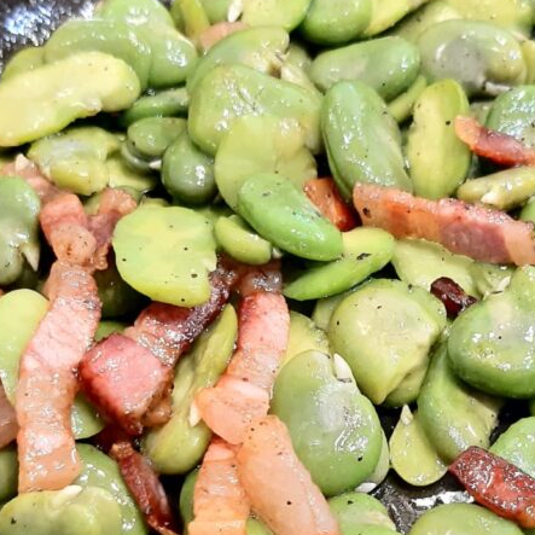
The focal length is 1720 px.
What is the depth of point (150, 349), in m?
0.273
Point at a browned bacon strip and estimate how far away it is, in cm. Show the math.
Position in the image: (54, 379)
Edges: (35, 490), (73, 266)
Apparent span = √((73 - 35)² + (490 - 266)²) = 227 px
Real span ≈ 3.5 cm
Distance = focal length · real span / apparent span = 1720 · 3.5 / 227 = 26.5 cm
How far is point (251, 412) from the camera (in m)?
0.266
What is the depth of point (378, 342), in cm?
27.3
